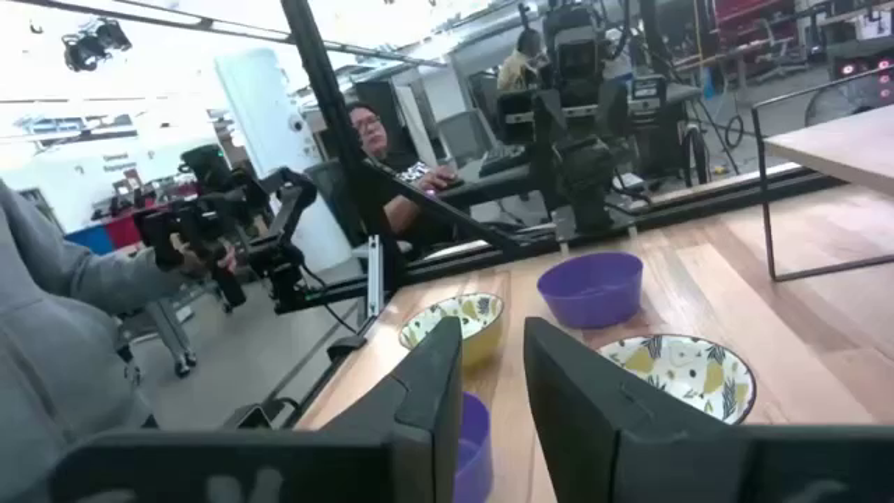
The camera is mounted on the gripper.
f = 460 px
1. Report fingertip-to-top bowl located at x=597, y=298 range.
Approximately 38.5 cm.
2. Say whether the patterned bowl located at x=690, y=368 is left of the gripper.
No.
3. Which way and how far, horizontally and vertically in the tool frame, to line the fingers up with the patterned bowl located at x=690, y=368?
16.3 cm right, 13.4 cm down.
